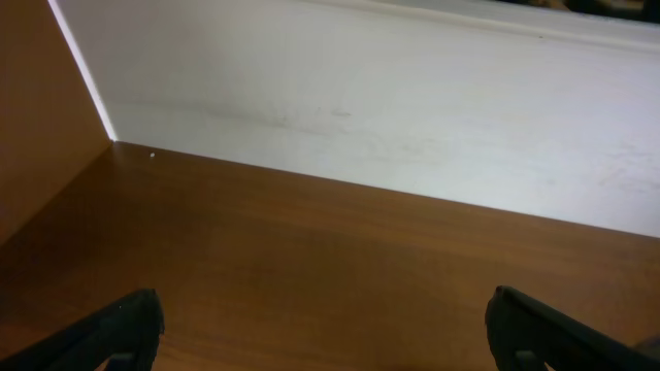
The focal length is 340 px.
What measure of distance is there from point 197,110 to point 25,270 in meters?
0.397

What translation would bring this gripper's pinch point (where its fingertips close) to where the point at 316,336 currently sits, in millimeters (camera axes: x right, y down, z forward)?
(-21, 193, 408)

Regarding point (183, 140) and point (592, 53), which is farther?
point (183, 140)

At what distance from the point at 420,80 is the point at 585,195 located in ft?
1.432

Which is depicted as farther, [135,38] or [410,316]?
[135,38]

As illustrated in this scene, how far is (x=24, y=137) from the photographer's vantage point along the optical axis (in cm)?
56.5

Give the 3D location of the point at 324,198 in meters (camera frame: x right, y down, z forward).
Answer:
(-0.014, 0.026, 0.717)

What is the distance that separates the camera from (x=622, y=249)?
0.695 m

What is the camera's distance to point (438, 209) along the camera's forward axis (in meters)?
0.729

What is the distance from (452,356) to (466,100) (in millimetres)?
424

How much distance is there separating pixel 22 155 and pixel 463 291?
798 mm

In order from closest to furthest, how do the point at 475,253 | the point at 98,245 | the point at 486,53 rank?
the point at 486,53 → the point at 98,245 → the point at 475,253

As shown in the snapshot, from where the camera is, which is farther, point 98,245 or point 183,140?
point 183,140

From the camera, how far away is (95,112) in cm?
71.5

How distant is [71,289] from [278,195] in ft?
1.247

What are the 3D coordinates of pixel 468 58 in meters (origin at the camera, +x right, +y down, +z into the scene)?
(0.226, -0.210, 0.547)

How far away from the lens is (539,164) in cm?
65.7

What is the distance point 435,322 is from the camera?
0.540 m

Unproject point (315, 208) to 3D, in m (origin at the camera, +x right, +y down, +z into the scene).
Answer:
(-0.033, 0.047, 0.694)

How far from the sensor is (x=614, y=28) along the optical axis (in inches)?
19.66

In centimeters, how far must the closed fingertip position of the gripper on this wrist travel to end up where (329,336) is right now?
45.4

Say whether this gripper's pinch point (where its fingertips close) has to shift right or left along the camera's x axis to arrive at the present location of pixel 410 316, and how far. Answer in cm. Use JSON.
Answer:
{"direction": "right", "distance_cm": 13.1}

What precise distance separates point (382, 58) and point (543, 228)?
50.8 centimetres

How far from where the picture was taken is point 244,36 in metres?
0.580

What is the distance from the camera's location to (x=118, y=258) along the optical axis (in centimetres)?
56.5

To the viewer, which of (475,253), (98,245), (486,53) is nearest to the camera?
(486,53)

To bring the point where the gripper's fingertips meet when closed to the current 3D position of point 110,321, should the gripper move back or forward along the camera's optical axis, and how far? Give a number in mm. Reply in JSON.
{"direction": "back", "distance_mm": 22}
